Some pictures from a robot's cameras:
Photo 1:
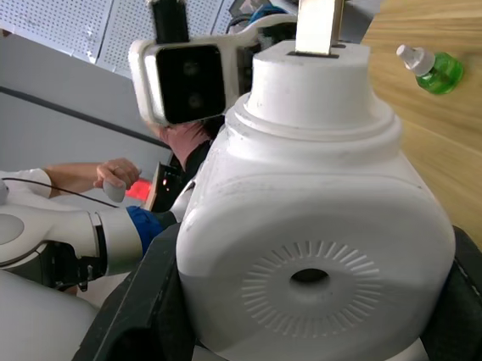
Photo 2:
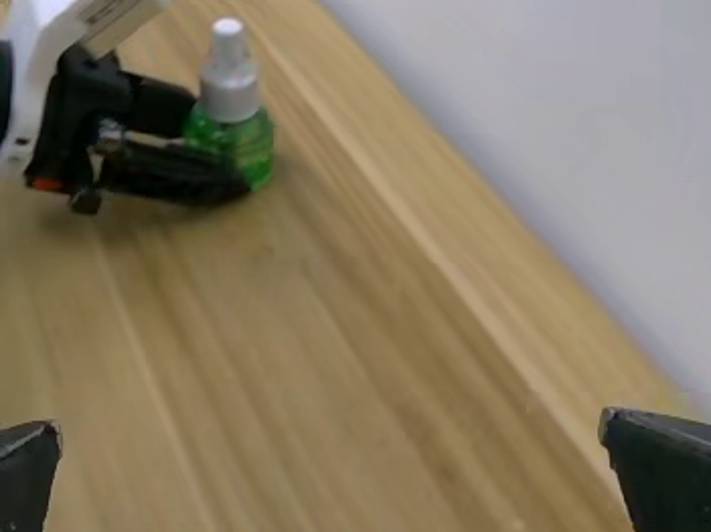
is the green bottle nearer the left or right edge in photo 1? right
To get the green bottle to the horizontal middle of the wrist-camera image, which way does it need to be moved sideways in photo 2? right
